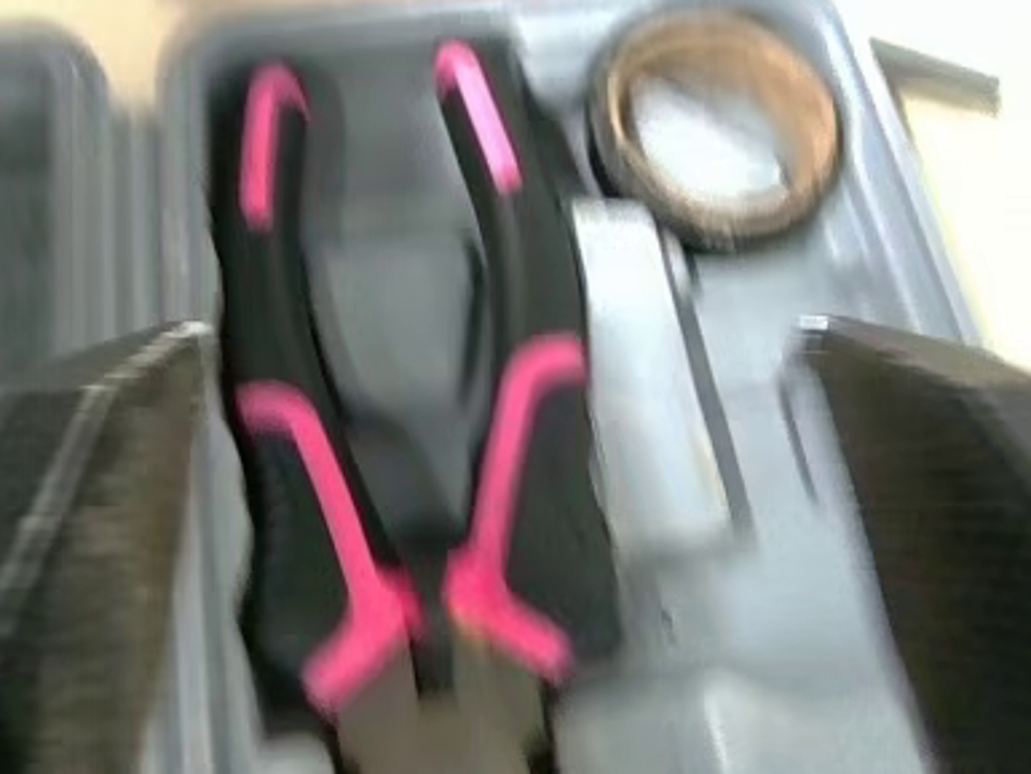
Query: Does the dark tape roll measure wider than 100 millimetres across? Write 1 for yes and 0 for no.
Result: 0
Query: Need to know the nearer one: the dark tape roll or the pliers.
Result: pliers
